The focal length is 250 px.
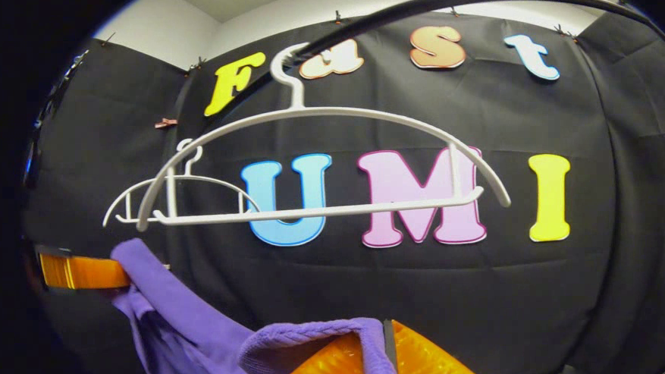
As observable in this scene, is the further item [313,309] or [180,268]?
[180,268]

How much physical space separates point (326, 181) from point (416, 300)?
479mm

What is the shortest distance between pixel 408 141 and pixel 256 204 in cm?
51.3

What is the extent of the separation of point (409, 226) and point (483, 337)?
0.50 meters

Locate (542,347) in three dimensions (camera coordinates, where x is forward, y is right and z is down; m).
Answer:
(0.434, 0.732, 0.660)

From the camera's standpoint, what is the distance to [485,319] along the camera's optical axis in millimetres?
527

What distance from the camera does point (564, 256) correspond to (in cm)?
45.8

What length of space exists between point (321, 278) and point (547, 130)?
0.90 m

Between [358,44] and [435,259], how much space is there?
0.89 metres

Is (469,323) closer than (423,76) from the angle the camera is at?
Yes

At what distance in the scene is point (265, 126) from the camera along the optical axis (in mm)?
820

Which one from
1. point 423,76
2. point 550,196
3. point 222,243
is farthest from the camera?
point 222,243

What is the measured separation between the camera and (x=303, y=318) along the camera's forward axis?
0.72m

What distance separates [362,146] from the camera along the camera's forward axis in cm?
70.0

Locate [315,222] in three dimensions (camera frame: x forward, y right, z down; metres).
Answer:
(0.716, -0.051, 0.119)

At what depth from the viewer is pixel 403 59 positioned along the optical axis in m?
0.71

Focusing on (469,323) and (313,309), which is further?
(313,309)

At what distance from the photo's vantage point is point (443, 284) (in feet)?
1.91

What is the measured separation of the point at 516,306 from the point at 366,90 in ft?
3.02

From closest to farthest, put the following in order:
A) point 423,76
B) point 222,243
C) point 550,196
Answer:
1. point 550,196
2. point 423,76
3. point 222,243

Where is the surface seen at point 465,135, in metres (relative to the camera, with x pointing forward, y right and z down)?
(0.606, 0.371, -0.178)

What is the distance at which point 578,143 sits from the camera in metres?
0.47

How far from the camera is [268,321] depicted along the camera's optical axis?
0.76m
